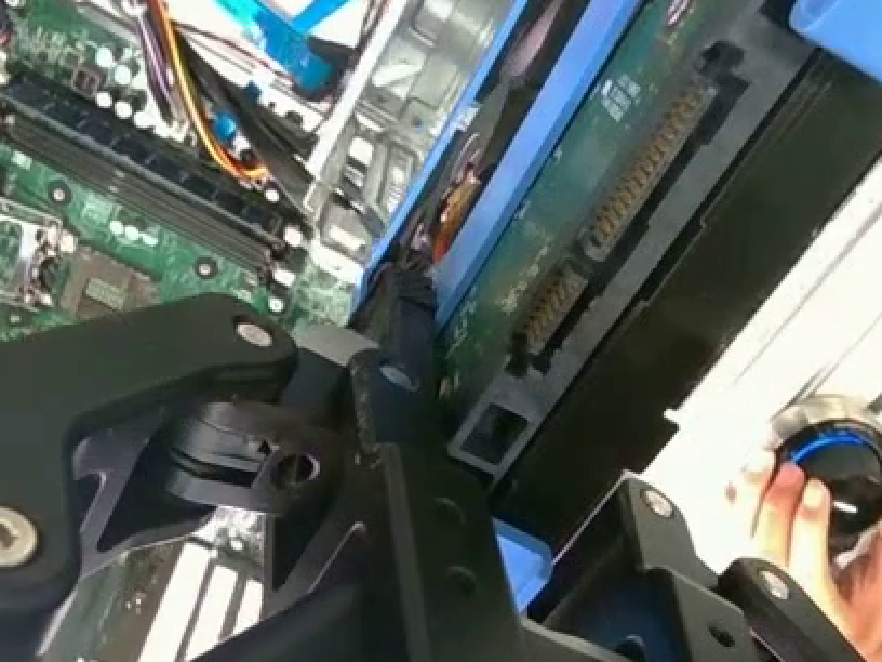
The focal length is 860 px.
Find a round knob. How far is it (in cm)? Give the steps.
Position in the image: (829, 438)
Opposite edges: (805, 400), (877, 521)
Span in pixels = √((877 − 805)² + (521 − 400)²) = 141 px
Real span ≈ 7.4 cm
Distance from the camera = focal length × real span ÷ span in pixels = 860 × 7.4 ÷ 141 = 45.1 cm
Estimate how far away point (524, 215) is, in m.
0.131
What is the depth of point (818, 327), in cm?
45.5
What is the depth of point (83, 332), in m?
0.092
